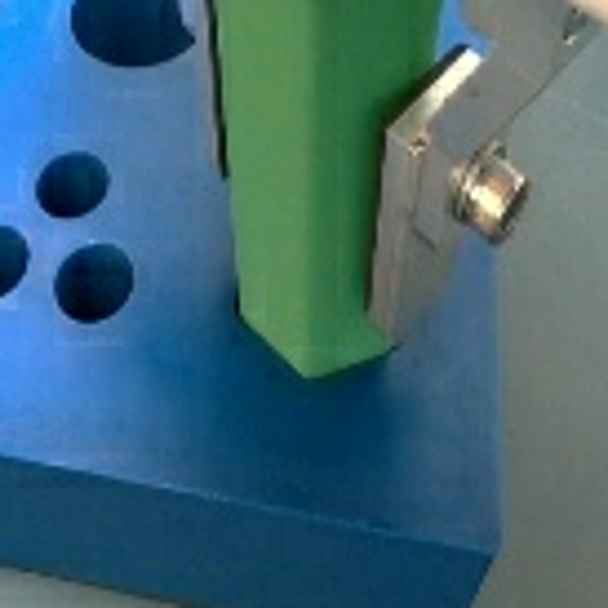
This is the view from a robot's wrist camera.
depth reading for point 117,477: 15cm
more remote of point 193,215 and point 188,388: Point 193,215
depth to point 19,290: 17cm
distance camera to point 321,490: 15cm
